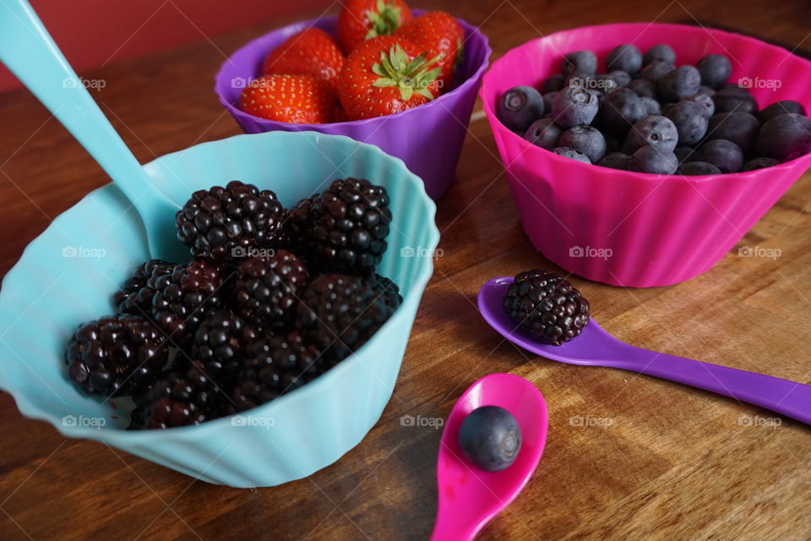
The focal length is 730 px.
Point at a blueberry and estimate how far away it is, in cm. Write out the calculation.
Position in the image: (490, 438)
Endpoints: (477, 407), (503, 469)
Span in pixels = sqrt((503 - 477)^2 + (469 - 407)^2) = 67 px
Real span ≈ 1.5 cm
Depth = focal length * real span / span in pixels = 730 * 1.5 / 67 = 16.3 cm
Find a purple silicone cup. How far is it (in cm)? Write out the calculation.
Position in the image: (389, 133)
Endpoints: (216, 75), (467, 123)
Span in pixels = sqrt((467 - 216)^2 + (123 - 75)^2) = 256 px
Real span ≈ 8.0 cm
Depth = focal length * real span / span in pixels = 730 * 8.0 / 256 = 22.8 cm
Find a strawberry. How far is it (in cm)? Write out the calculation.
Position in the image: (386, 78)
Endpoints: (338, 90), (438, 64)
Span in pixels = sqrt((438 - 338)^2 + (90 - 64)^2) = 103 px
Real span ≈ 3.1 cm
Depth = focal length * real span / span in pixels = 730 * 3.1 / 103 = 22.0 cm
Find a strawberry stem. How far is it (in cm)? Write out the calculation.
Position in the image: (406, 73)
Endpoints: (372, 66), (436, 78)
Span in pixels = sqrt((436 - 372)^2 + (78 - 66)^2) = 65 px
Real span ≈ 2.0 cm
Depth = focal length * real span / span in pixels = 730 * 2.0 / 65 = 22.5 cm
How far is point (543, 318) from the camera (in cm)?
18.5
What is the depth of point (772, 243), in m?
0.219
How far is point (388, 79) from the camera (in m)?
0.217
